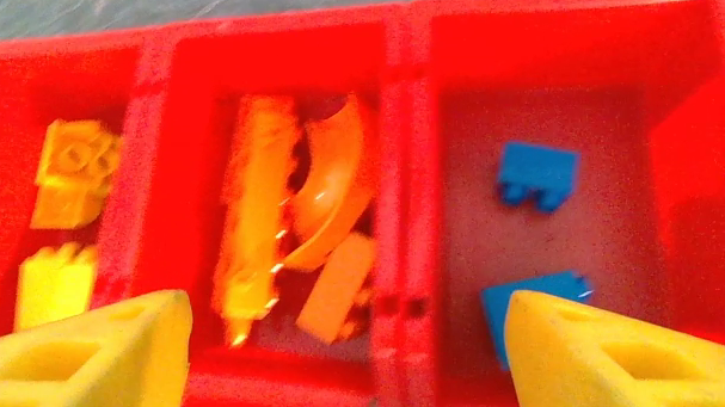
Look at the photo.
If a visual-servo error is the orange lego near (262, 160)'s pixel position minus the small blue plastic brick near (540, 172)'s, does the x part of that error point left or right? Left.
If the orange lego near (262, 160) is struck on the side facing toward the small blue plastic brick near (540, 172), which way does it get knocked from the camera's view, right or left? Left.
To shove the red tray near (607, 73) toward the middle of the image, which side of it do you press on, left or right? Right.
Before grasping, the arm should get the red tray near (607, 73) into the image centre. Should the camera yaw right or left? Right.
